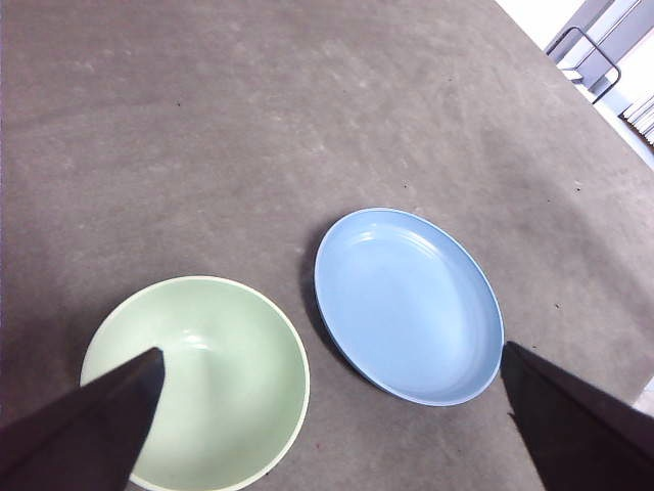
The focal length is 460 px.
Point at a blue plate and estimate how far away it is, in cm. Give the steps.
Position in the image: (410, 307)
Edge pixels: (330, 228), (487, 385)
Span in the image = √((487 - 330)² + (385 - 228)²) = 222 px
True span ≈ 19.6 cm
Depth = focal length × true span / span in the image = 460 × 19.6 / 222 = 40.6 cm
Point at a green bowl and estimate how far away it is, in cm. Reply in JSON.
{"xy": [230, 413], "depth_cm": 33.2}
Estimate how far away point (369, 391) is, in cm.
38.4
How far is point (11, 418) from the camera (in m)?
0.28
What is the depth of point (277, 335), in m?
0.34
